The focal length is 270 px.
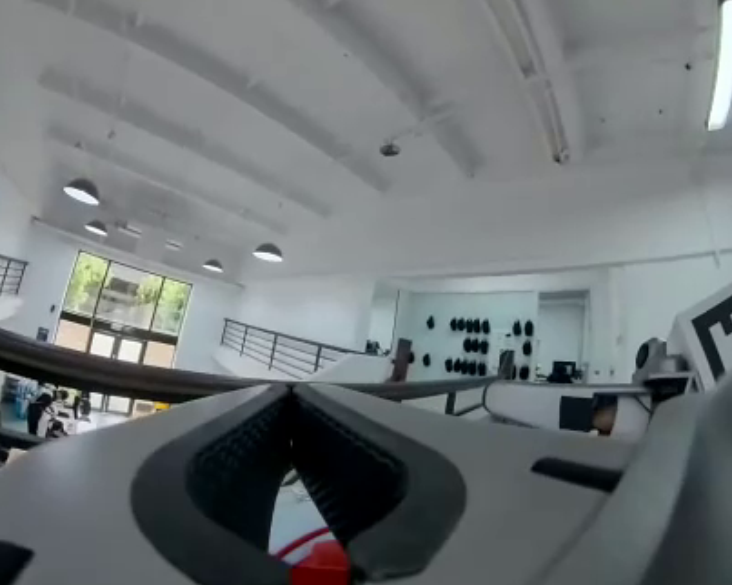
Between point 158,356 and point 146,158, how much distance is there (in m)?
5.519

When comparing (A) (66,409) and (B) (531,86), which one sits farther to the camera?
(A) (66,409)

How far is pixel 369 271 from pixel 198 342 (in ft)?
18.129

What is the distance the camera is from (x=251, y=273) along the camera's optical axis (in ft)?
24.899

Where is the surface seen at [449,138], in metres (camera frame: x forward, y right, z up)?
(3.370, 1.199, 1.994)

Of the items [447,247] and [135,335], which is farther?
[135,335]

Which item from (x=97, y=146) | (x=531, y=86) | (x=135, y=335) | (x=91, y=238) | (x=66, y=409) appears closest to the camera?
(x=531, y=86)

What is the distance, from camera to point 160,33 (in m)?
1.642

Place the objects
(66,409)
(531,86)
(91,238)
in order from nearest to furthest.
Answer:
(531,86) < (66,409) < (91,238)

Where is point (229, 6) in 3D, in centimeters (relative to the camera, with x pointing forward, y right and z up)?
(154.2, -113.9, 272.8)

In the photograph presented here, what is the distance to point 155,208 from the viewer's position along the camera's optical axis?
5332mm

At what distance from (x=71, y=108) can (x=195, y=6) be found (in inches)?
120.66

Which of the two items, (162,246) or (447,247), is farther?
(162,246)

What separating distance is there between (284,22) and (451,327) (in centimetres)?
585.0

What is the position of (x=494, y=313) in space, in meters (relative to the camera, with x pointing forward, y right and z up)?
(5.467, 2.545, -0.445)

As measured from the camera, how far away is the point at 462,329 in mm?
5803

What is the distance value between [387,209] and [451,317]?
2639 mm

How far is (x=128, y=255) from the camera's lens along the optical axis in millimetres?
5593

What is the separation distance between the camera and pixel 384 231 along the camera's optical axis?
5.070 metres

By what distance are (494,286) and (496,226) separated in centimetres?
189.4

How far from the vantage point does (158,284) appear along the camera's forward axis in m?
6.431

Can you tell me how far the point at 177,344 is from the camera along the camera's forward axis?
674.5 centimetres

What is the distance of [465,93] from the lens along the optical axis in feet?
8.608
